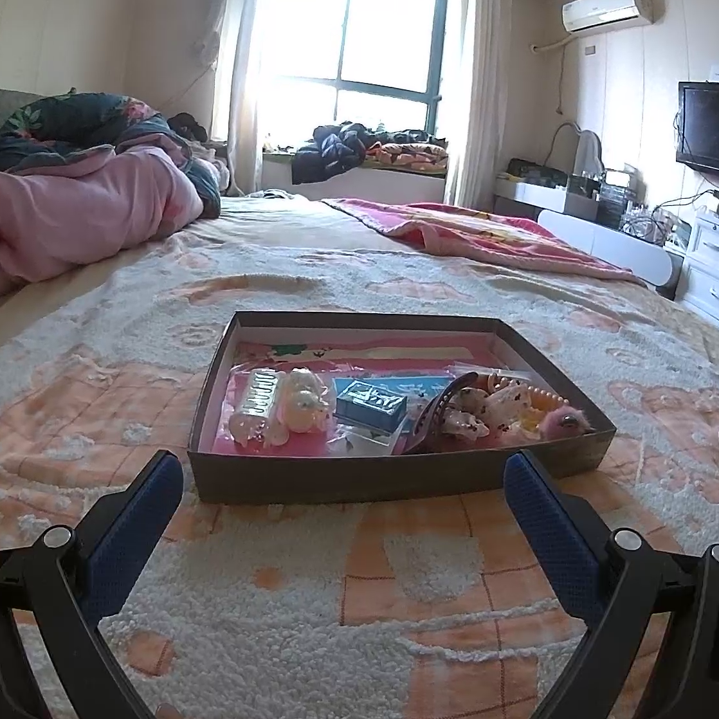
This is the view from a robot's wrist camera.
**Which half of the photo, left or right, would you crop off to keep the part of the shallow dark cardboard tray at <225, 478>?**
right

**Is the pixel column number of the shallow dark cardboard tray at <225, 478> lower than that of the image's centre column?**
yes

